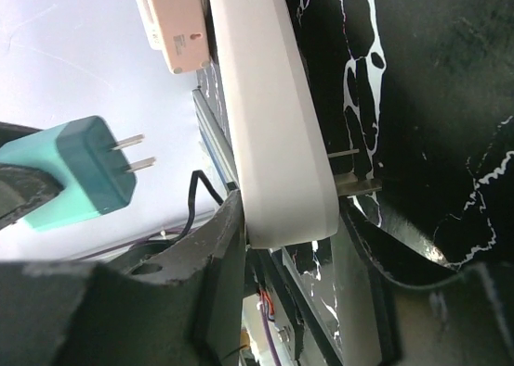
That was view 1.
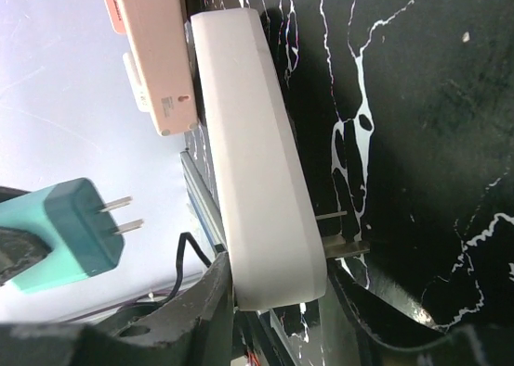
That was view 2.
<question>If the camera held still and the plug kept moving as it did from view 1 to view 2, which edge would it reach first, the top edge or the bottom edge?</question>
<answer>the bottom edge</answer>
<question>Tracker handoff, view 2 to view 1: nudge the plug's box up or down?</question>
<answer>up</answer>
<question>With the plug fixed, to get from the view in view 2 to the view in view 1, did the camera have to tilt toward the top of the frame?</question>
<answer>no</answer>
